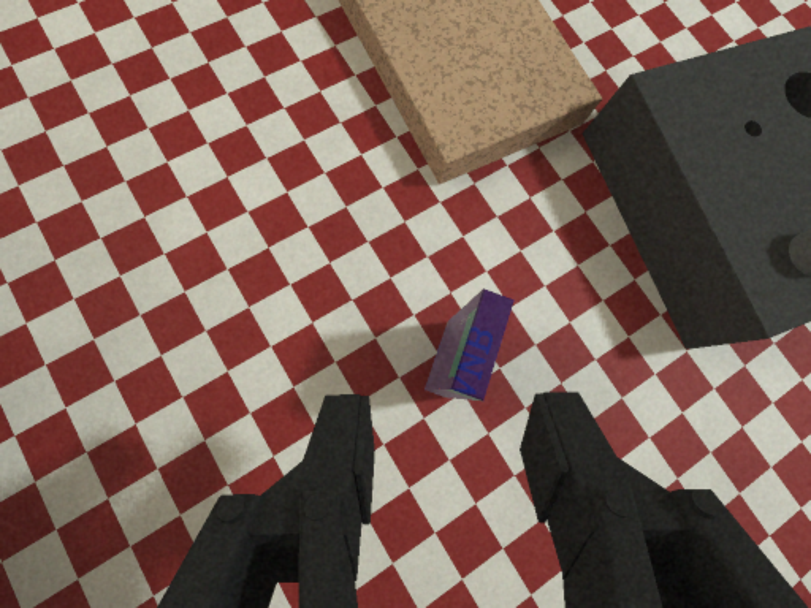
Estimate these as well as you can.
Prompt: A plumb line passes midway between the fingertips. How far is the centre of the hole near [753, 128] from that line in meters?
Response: 0.231

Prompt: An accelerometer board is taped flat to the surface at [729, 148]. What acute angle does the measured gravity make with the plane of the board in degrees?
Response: 90

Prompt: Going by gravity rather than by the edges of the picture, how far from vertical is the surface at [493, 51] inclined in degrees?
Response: 90

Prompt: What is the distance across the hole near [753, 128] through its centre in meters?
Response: 0.010

